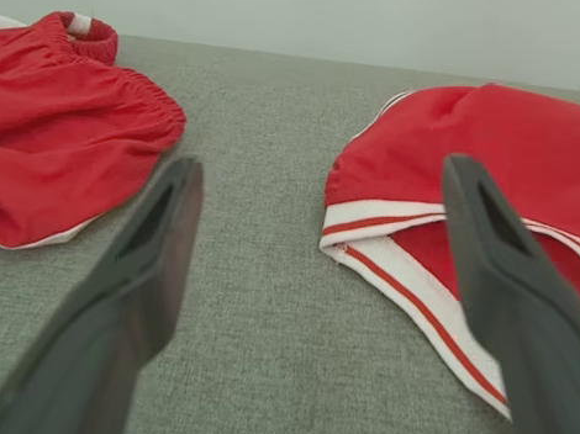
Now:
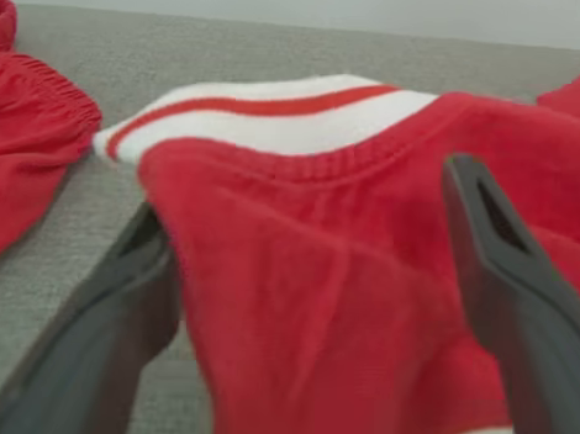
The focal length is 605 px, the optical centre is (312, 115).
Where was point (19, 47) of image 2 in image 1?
[120, 65]
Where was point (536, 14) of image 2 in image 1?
[568, 62]
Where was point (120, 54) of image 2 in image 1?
[198, 76]
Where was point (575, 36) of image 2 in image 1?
out of view
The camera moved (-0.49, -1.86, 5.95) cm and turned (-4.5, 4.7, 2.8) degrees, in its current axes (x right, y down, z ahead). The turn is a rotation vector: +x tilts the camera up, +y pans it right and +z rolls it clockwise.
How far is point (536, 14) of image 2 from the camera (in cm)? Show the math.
Match in image 1: (568, 62)
Lens distortion: small
Corrected for the turn = (568, 62) rotated by (4.5, -4.7, -2.8) degrees = (510, 5)
Shift in x = 510 - 536 = -26 px
Pixels from centre = 510 - 312 = 198 px
Depth = (focal length × move right - pixels from centre × move ahead) / shift = (605 × (-0.49) - 198 × 5.95) / (-26) = (-296.45 - 1178.1) / (-26) = -1474.55 / (-26) = 56.7 cm
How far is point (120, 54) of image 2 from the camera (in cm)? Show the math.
Match in image 1: (198, 76)
Lens distortion: small
Corrected for the turn = (198, 76) rotated by (4.5, -4.7, -2.8) degrees = (142, 34)
Shift in x = 142 - 120 = 22 px
Pixels from centre = 142 - 312 = -170 px
Depth = (focal length × move right - pixels from centre × move ahead) / shift = (605 × (-0.49) - (-170) × 5.95) / 22 = (-296.45 - (-1011.5)) / 22 = 715.05 / 22 = 32.5 cm
